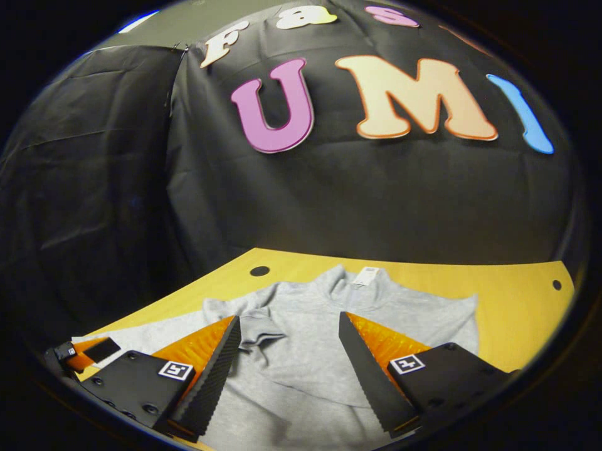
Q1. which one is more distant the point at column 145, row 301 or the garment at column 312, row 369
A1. the point at column 145, row 301

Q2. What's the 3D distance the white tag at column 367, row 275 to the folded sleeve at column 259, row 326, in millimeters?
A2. About 286 mm, straight-line.

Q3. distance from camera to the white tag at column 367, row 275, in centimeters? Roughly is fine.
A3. That's 45 cm.

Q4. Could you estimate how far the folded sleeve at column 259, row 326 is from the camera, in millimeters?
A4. Around 291 mm.

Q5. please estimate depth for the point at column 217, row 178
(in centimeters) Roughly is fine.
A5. The camera is 73 cm from the point at column 217, row 178.

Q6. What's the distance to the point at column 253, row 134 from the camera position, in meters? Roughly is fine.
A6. The camera is 0.57 m from the point at column 253, row 134.

